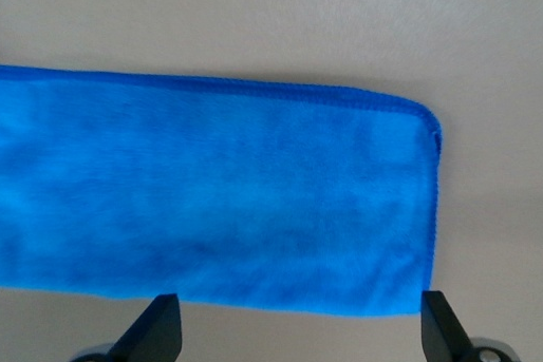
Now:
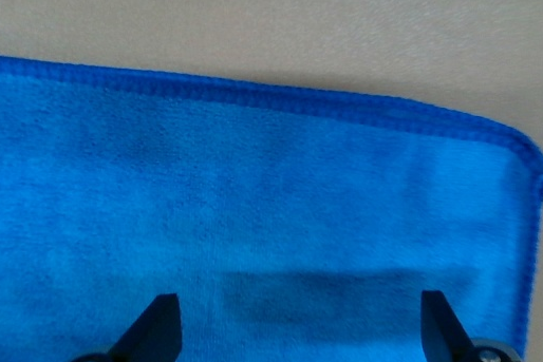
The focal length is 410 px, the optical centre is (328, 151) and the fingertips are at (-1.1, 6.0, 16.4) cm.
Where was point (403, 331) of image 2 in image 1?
[358, 236]
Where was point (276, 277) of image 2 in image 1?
[276, 204]
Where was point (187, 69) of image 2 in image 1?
[214, 74]
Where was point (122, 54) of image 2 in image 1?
[171, 64]
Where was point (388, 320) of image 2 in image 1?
[348, 229]
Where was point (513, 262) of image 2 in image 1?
[426, 189]
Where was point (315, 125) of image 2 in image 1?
[295, 106]
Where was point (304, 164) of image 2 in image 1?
[290, 131]
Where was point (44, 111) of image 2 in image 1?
[128, 104]
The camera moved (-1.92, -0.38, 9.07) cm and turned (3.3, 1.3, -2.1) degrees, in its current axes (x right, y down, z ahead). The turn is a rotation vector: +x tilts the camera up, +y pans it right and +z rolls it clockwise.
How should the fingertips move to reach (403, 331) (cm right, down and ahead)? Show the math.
Same point in image 1: (358, 236)
Lens distortion: small
With the camera's turn undone = (358, 236) rotated by (-3.3, -1.3, 2.1) degrees = (345, 262)
Shift in y = 262 - 331 = -69 px
Pixels from centre = 262 - 151 = 111 px
Depth = (focal length * move down - pixels from centre * move ahead) / shift = (410 * (-0.38) - 111 * 9.07) / (-69) = (-155.8 - 1006.77) / (-69) = -1162.57 / (-69) = 16.8 cm
Right of the camera = (x - centre x) * depth / focal length = (403 - 328) * 16.8 / 410 = 3.1 cm
Down from the camera = (y - centre y) * depth / focal length = (331 - 151) * 16.8 / 410 = 7.4 cm
From the fingertips = (right, down, depth) - fingertips = (3.1, 7.4, 16.8) - (-1.1, 6.0, 16.4) = (4.2, 1.4, 0.4) cm
Between the fingers? maybe
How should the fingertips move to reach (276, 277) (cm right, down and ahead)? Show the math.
Same point in image 1: (276, 204)
Lens distortion: small
With the camera's turn undone = (276, 204) rotated by (-3.3, -1.3, 2.1) degrees = (264, 226)
Shift in y = 226 - 277 = -51 px
Pixels from centre = 226 - 151 = 75 px
Depth = (focal length * move down - pixels from centre * move ahead) / shift = (410 * (-0.38) - 75 * 9.07) / (-51) = (-155.8 - 680.25) / (-51) = -836.05 / (-51) = 16.4 cm
Right of the camera = (x - centre x) * depth / focal length = (276 - 328) * 16.4 / 410 = -2.1 cm
Down from the camera = (y - centre y) * depth / focal length = (277 - 151) * 16.4 / 410 = 5.0 cm
From the fingertips = (right, down, depth) - fingertips = (-2.1, 5.0, 16.4) - (-1.1, 6.0, 16.4) = (-1.0, -1.0, 0.0) cm
Between the fingers? yes
